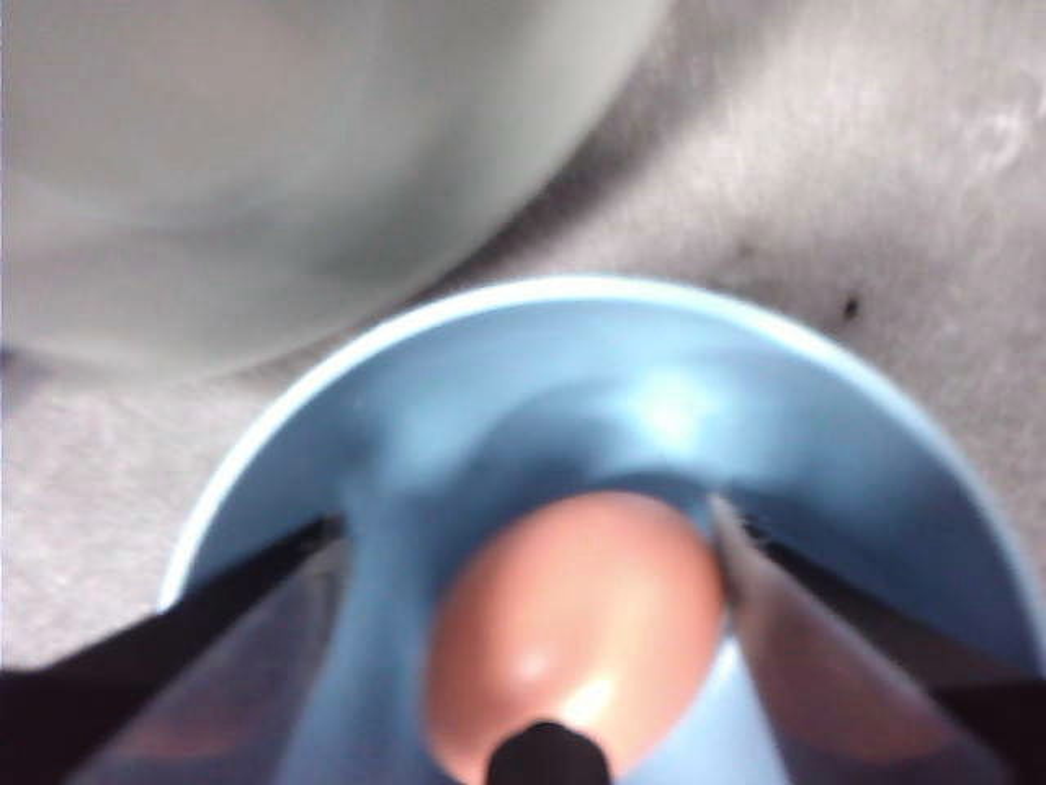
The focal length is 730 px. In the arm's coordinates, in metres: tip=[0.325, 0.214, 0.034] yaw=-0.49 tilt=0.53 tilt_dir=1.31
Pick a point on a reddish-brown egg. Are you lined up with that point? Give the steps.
Reddish-brown egg: pixel (572, 630)
Spot straight below the gripper: (535, 532)
Gap right in the image ≈ 0.008 m
Gap up in the image ≈ -0.013 m
Image right, in the arm's axes = (cos(yaw), sin(yaw)) = (cos(-0.49), sin(-0.49)) = (0.882, -0.471)
Image up, in the arm's axes = (-sin(yaw), cos(yaw)) = (0.471, 0.882)
Move = gap right × image right + gap up × image up = 0.008 × (0.882, -0.471) + (-0.013) × (0.471, 0.882) = (0.001, -0.015) m
New position = tip + move = (0.325, 0.214) + (0.001, -0.015) = (0.326, 0.199) m
Length of the move = √(0.001² + (-0.015)²) = 0.015 m
Lined up (within 0.02 m)? 0.015 < 0.02, so yes
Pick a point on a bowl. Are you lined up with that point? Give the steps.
Bowl: pixel (541, 326)
Spot straight below the gripper: (535, 532)
Gap right in the image ≈ 0.005 m
Gap up in the image ≈ 0.031 m
Image right, in the arm's axes = (cos(yaw), sin(yaw)) = (cos(-0.49), sin(-0.49)) = (0.882, -0.471)
Image up, in the arm's axes = (-sin(yaw), cos(yaw)) = (0.471, 0.882)
Move = gap right × image right + gap up × image up = 0.005 × (0.882, -0.471) + 0.031 × (0.471, 0.882) = (0.019, 0.025) m
New position = tip + move = (0.325, 0.214) + (0.019, 0.025) = (0.344, 0.239) m
Length of the move = √(0.019² + 0.025²) = 0.031 m
Lined up (within 0.02 m)? 0.031 ≥ 0.02, so no
